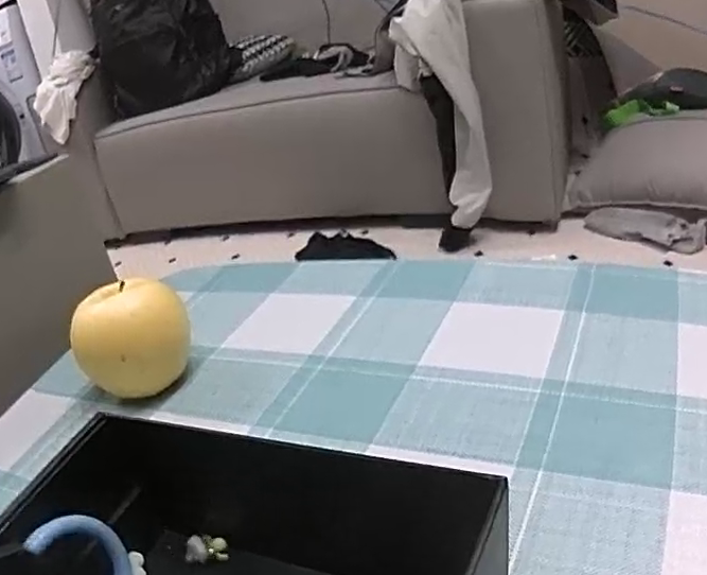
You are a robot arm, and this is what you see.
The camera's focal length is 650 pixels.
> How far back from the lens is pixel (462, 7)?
~1.16 m
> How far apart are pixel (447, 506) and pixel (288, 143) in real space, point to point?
~1.31 m
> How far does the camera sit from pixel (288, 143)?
~1.44 m
